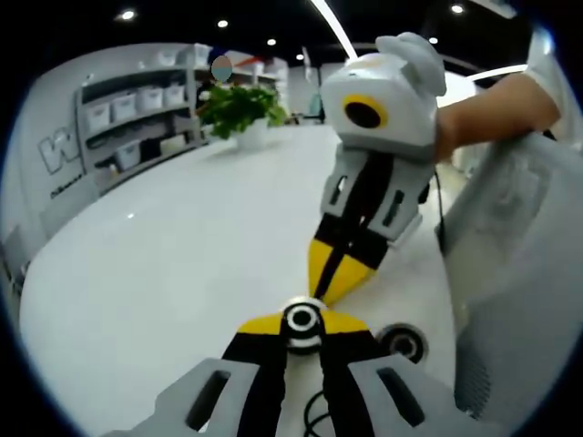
Q1. For this image, determine the depth of the wheel seen at <302, 320>. Use centimeters. Answer in JSON.
A1. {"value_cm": 12.2}

Q2. Camera distance of the point at <294, 251> in centimeters? Answer in JSON.
A2. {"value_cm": 21.2}

Q3. How far from the camera would you say the point at <445, 230> is in centimeters? Answer in JSON.
A3. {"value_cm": 21.2}

